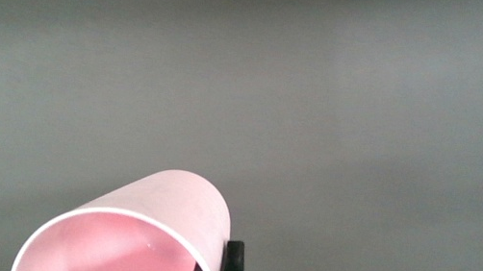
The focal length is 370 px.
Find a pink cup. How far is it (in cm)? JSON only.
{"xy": [139, 236], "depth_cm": 20.3}
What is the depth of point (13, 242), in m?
0.501
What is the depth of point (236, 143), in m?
0.474
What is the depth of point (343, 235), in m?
0.487
